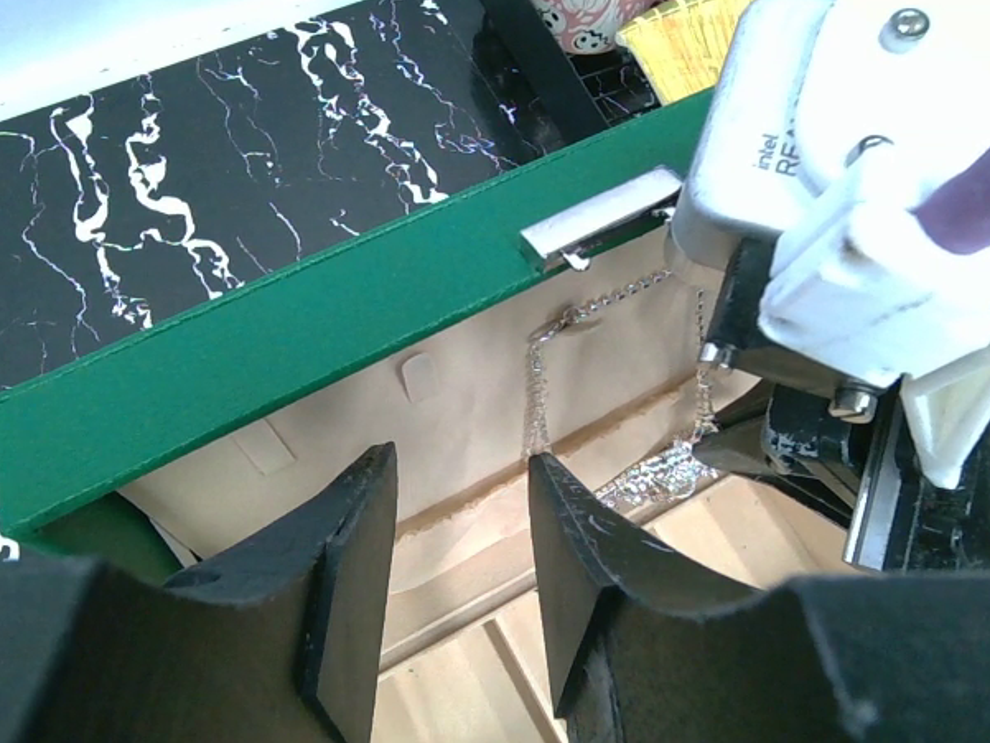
[request] In a straight line, how far is the pink mug from the fingertips? No need to be exact. Tell me briefly.
[reply] From the fingertips, the distance to the pink mug comes to 13 inches.
